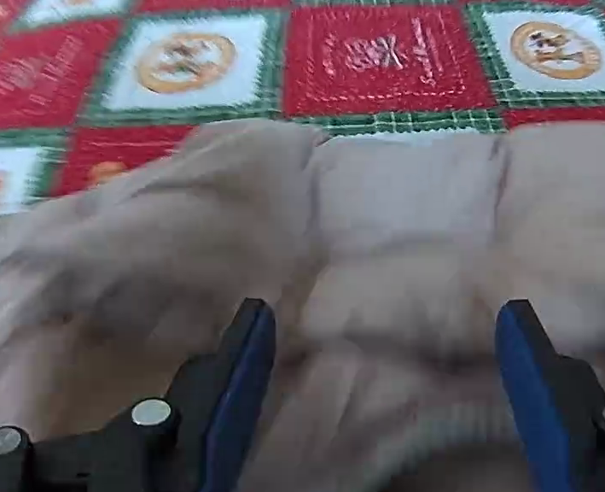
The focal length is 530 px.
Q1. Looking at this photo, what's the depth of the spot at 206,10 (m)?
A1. Along the camera's viewing axis, the spot at 206,10 is 0.289 m out.

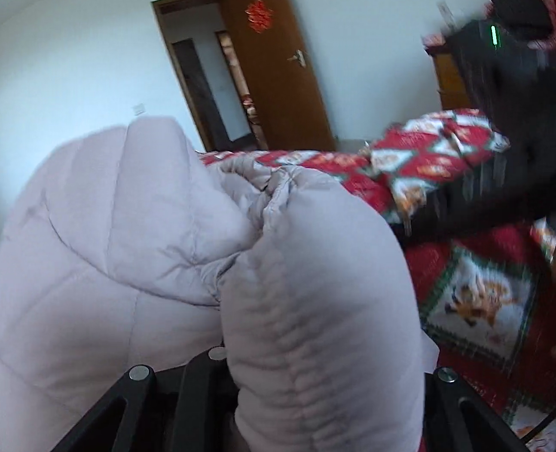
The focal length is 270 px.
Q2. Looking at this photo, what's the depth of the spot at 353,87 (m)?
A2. Along the camera's viewing axis, the spot at 353,87 is 1.794 m out.

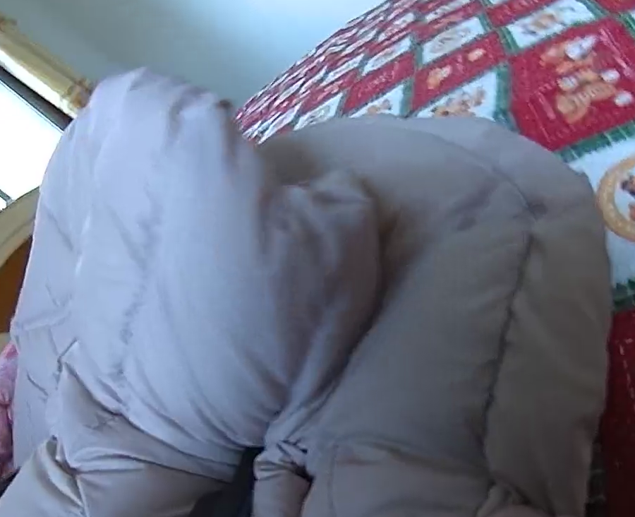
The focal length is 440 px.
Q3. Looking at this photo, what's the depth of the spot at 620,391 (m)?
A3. Along the camera's viewing axis, the spot at 620,391 is 0.092 m out.

